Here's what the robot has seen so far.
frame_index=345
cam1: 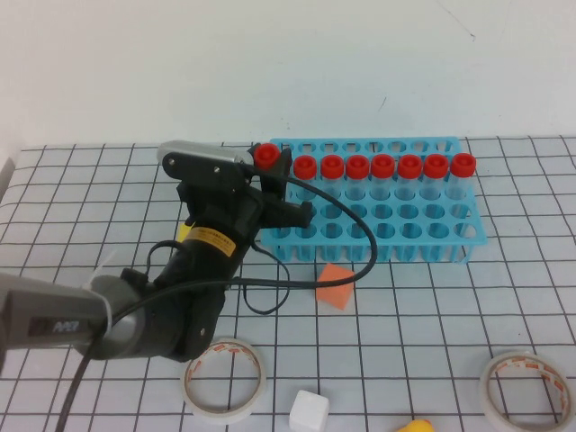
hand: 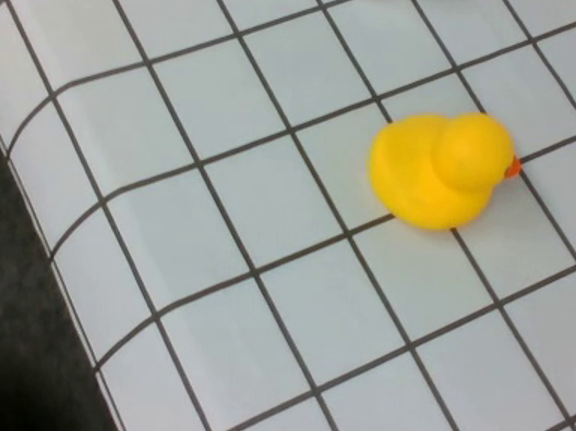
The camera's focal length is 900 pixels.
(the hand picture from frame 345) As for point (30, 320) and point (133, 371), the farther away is point (30, 320).
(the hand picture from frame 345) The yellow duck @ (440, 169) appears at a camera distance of 34.7 cm.
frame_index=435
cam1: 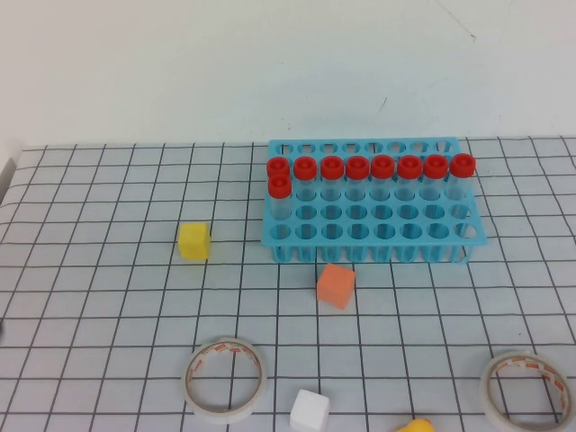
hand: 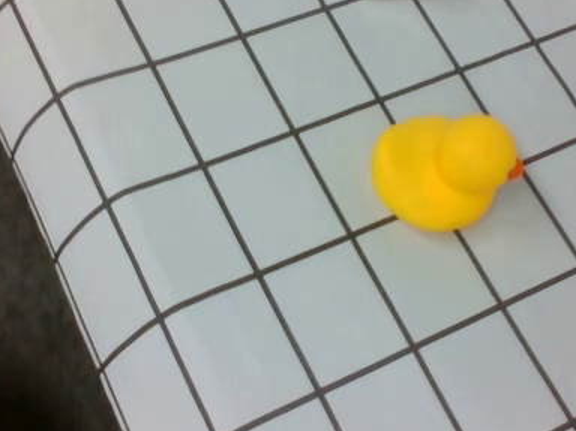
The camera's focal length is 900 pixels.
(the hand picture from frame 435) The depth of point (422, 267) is 36.2 cm.
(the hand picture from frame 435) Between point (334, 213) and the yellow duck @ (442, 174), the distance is 4.7 cm.
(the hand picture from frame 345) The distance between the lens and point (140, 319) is 34.2 cm.
